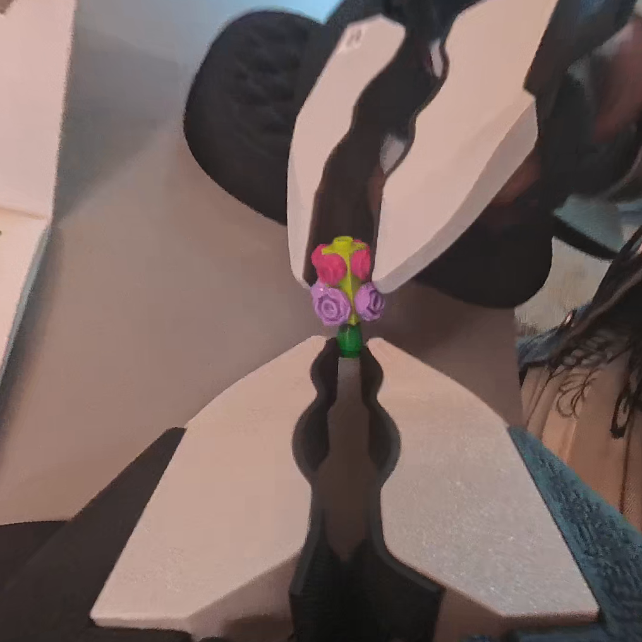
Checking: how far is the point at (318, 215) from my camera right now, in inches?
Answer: 5.4 inches
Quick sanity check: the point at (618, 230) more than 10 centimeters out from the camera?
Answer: yes
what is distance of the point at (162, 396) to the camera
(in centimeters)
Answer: 16.0 centimeters
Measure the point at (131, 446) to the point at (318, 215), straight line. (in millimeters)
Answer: 85 millimeters
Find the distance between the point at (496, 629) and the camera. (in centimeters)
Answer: 5.7 centimeters
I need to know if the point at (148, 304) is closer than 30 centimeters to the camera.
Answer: yes
